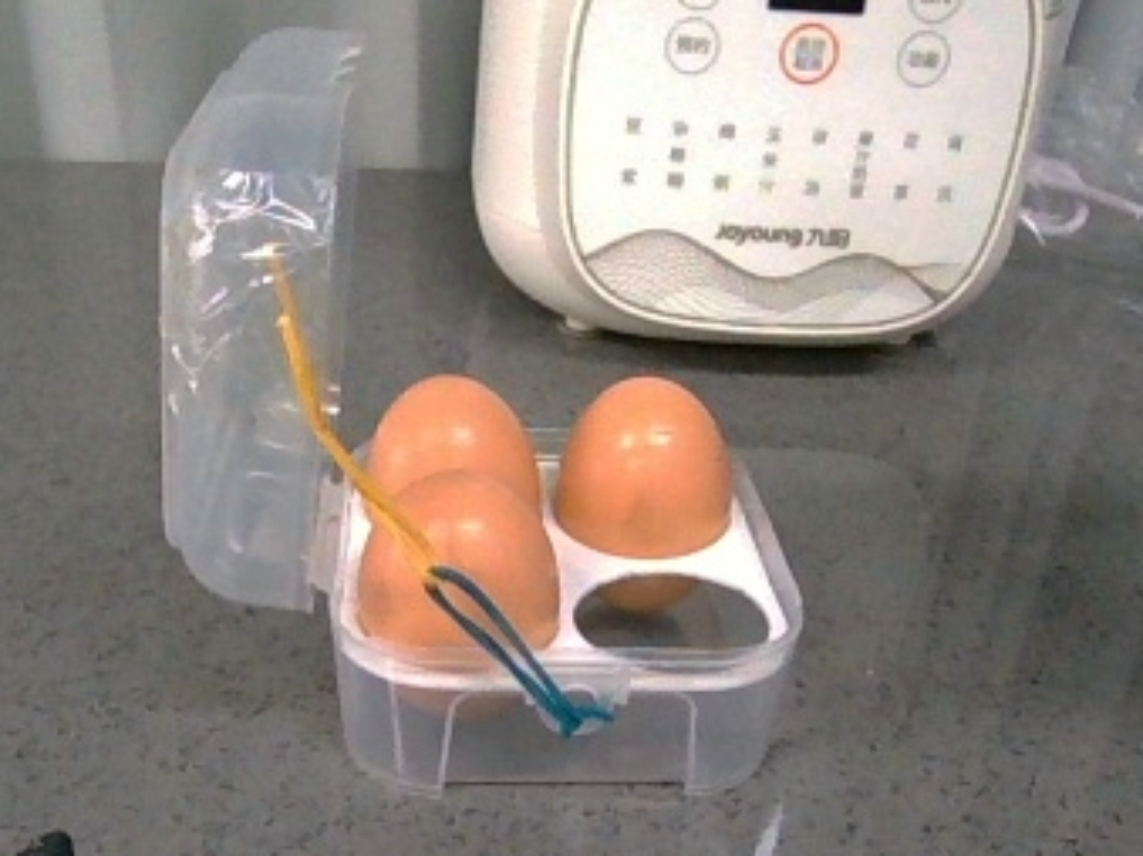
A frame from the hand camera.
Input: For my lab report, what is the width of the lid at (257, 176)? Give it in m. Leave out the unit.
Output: 0.031
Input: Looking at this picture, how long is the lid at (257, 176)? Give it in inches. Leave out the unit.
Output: 4.3
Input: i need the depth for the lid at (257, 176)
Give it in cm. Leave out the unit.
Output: 22.2
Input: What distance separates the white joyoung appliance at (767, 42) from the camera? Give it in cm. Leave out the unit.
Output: 42.5
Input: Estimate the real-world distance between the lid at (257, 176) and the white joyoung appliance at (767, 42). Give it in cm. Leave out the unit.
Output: 26.1
